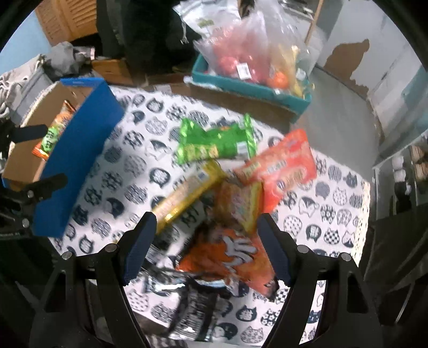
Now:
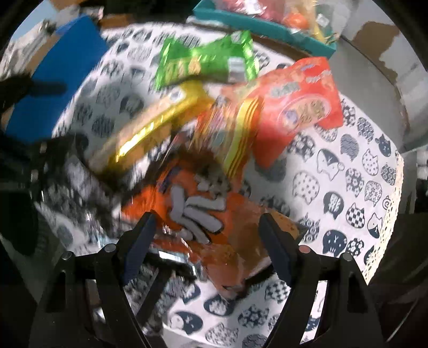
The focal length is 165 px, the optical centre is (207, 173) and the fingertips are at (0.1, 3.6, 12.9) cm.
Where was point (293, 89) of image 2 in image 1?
[282, 165]
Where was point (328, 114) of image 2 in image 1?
[305, 177]
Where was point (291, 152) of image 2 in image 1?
[281, 205]
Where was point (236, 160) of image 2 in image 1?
[253, 224]
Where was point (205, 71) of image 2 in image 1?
[221, 155]
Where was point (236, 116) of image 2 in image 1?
[250, 196]
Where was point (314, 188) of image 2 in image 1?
[298, 225]
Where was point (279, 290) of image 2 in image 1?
[284, 295]
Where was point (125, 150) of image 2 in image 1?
[169, 218]
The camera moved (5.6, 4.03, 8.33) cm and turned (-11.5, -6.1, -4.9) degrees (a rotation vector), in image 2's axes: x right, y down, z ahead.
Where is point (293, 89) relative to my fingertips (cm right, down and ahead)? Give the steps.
Match in image 1: (282, 165)
Lens distortion: too large to triangulate
Depth ≈ 14.0 cm
Right of the camera ≈ 9.0 cm
Down from the camera ≈ -8.8 cm
Offset = (right, down, depth) - fingertips = (9.0, -8.8, 14.0) - (0.1, 3.6, 12.9) = (8.9, -12.4, 1.1) cm
Between the fingers? no
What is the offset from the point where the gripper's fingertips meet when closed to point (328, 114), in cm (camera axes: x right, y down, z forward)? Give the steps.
Match in image 1: (305, 177)
Lens distortion: too large to triangulate
Depth ≈ 13.6 cm
Right of the camera ≈ 13.2 cm
Down from the camera ≈ -6.4 cm
Offset = (right, down, depth) - fingertips = (13.2, -6.4, 13.6) - (0.1, 3.6, 12.9) = (13.1, -10.0, 0.7) cm
Between the fingers? no
